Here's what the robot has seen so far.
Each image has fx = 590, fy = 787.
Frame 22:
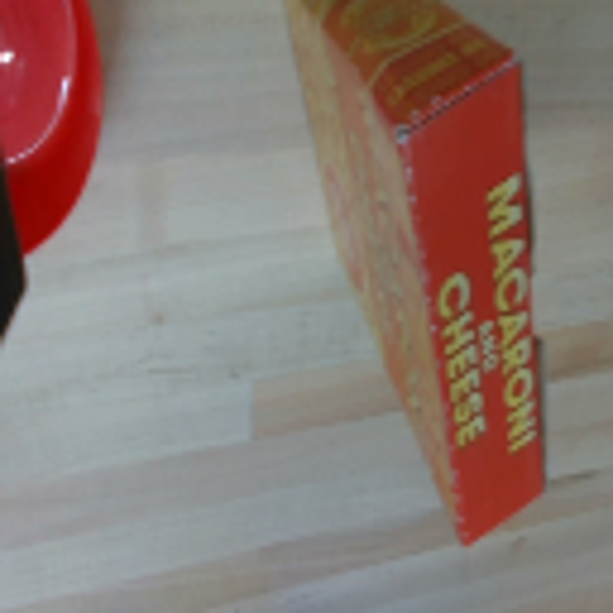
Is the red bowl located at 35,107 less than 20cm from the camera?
no
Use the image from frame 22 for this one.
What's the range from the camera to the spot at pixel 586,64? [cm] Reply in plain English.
From the lens, the spot at pixel 586,64 is about 35.5cm away.
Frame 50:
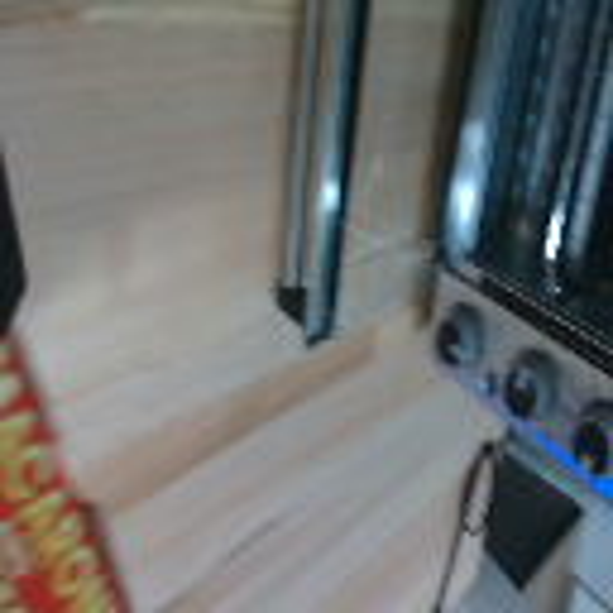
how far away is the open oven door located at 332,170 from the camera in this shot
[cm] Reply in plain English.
From the lens, the open oven door located at 332,170 is about 40.0cm away.
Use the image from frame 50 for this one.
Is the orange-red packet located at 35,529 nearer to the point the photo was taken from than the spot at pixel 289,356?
yes
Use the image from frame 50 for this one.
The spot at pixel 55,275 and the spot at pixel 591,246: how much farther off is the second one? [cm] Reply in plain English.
From the camera, the spot at pixel 591,246 is more distant than the spot at pixel 55,275 by 20.5cm.
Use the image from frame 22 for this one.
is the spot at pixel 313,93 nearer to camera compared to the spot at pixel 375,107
no
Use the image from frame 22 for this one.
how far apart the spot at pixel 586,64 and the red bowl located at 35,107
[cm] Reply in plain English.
A string stretched from the spot at pixel 586,64 to the red bowl located at 35,107 would measure 30.7cm.
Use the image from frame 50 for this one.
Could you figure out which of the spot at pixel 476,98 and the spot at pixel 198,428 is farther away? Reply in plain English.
Comparing how far the spot at pixel 476,98 and the spot at pixel 198,428 are from the camera, the farther is the spot at pixel 476,98.
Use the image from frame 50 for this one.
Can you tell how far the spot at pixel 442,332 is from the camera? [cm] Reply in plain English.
The camera sees the spot at pixel 442,332 at a depth of 53.7cm.
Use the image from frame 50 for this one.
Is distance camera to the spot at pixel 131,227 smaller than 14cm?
no
